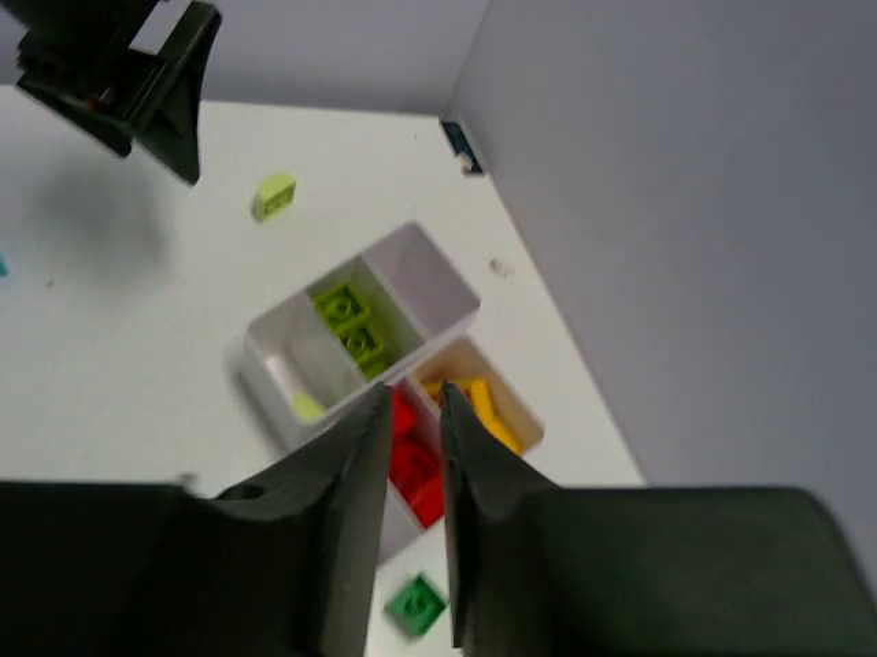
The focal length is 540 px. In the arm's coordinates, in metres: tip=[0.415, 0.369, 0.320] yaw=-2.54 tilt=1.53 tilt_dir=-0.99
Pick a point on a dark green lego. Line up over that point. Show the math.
Dark green lego: pixel (418, 605)
Going straight down, the gripper lands at: (280, 596)
Offset right in the image ≈ 0.098 m
Offset up in the image ≈ -0.002 m
Image right, in the arm's axes = (cos(yaw), sin(yaw)) = (cos(-2.54), sin(-2.54)) = (-0.824, -0.566)
Image up, in the arm's axes = (-sin(yaw), cos(yaw)) = (0.566, -0.824)
Move = offset right · image right + offset up · image up = 0.098 · (-0.824, -0.566) + (-0.002) · (0.566, -0.824) = (-0.082, -0.054) m
Target = tip + move = (0.415, 0.369) + (-0.082, -0.054) = (0.333, 0.315) m
Length of the move = √((-0.082)² + (-0.054)²) = 0.098 m
Lined up before the move (within 0.02 m)? 0.098 ≥ 0.02, so no
